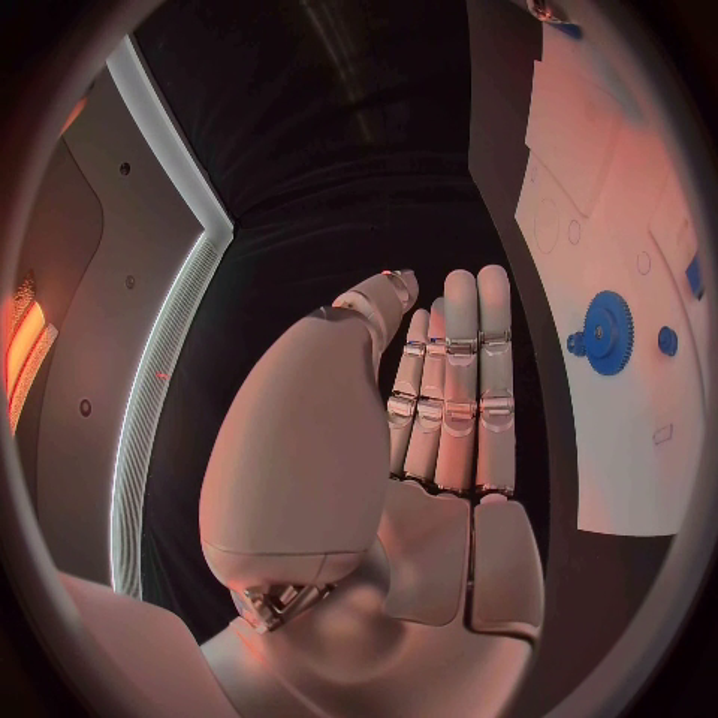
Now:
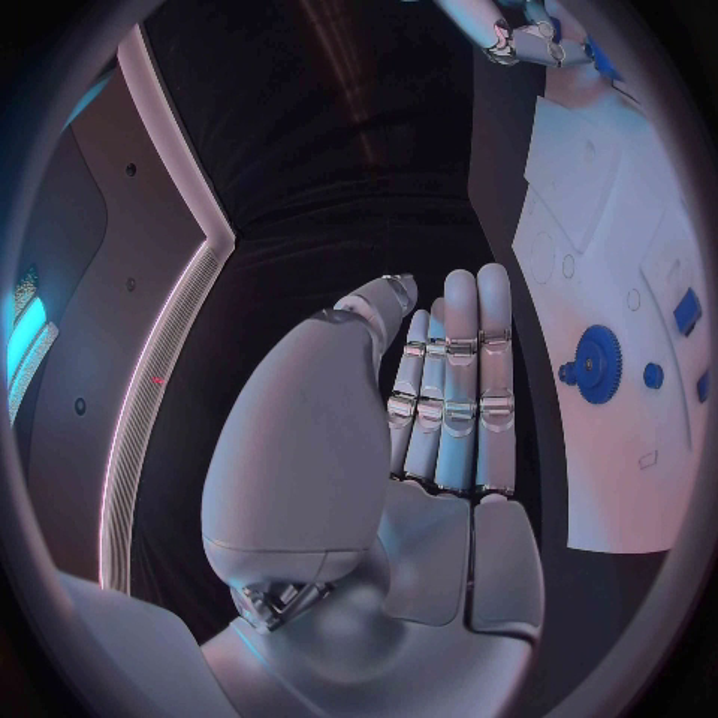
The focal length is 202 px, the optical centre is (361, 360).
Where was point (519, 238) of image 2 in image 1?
[522, 207]
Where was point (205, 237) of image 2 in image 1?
[203, 228]
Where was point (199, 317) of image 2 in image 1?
[200, 310]
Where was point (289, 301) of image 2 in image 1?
[289, 286]
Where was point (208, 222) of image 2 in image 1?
[205, 213]
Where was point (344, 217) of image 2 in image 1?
[343, 199]
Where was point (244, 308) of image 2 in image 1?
[244, 297]
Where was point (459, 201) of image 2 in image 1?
[460, 177]
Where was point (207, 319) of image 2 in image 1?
[208, 310]
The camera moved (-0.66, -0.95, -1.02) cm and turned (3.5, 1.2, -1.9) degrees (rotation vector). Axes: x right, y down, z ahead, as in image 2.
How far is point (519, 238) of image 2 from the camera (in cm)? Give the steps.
Match in image 1: (522, 207)
Lens distortion: too large to triangulate
Depth by eye ≈ 27.6 cm
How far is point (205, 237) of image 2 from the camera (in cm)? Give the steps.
Match in image 1: (203, 228)
Lens distortion: too large to triangulate
Depth by eye ≈ 113.6 cm
